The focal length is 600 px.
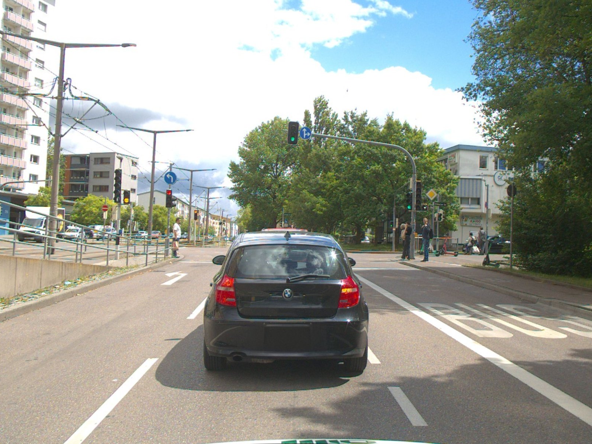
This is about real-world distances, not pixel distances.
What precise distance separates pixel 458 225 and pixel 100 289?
54243 millimetres

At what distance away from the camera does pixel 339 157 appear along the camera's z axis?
2380 inches

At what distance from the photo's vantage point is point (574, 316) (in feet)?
35.6

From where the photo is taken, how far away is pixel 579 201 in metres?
23.6

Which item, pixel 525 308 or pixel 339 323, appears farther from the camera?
pixel 525 308

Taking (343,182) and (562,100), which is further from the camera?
(343,182)

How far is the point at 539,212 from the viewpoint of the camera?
20062 mm

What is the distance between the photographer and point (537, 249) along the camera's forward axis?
21.5 meters

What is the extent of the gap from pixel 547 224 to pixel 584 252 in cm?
145

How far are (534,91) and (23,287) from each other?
13247 mm

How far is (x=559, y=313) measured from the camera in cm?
1105

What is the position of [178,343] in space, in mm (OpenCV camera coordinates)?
(-1492, 1479, 7630)

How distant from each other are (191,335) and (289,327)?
3.01 m

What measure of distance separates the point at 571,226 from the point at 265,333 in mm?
16864

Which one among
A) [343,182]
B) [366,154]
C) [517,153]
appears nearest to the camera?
[517,153]

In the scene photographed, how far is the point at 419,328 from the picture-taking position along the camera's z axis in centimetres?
904

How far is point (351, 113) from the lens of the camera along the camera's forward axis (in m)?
71.2

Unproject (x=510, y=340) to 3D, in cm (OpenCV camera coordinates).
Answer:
(296, 156, 827)

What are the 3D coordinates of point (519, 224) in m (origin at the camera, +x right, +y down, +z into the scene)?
(8.22, 0.08, 21.95)

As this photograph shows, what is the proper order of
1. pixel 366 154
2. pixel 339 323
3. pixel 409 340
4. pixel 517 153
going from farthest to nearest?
pixel 366 154 → pixel 517 153 → pixel 409 340 → pixel 339 323

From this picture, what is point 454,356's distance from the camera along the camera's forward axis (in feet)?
23.4

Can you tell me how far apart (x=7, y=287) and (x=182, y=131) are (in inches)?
1703

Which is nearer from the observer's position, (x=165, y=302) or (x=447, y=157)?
(x=165, y=302)
